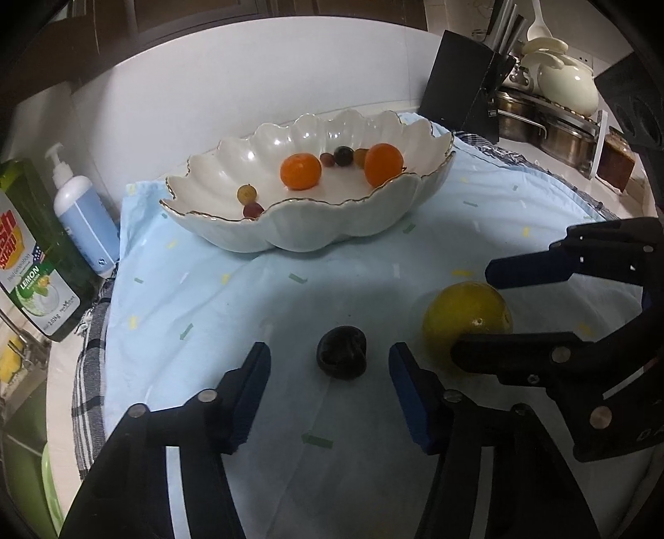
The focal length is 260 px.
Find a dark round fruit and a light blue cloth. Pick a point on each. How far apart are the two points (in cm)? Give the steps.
Dark round fruit: pixel (342, 347), depth ≈ 12.2 cm
Light blue cloth: pixel (190, 307), depth ≈ 17.3 cm
Difference across the image ≈ 11.3 cm
Depth difference = 17.3 - 12.2 = 5.1 cm
Distance = sqrt(difference across the image^2 + depth difference^2) = sqrt(11.3^2 + 5.1^2) = 12.4 cm
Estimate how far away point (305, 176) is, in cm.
25.2
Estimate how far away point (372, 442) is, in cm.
10.3
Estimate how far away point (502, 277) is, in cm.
12.4
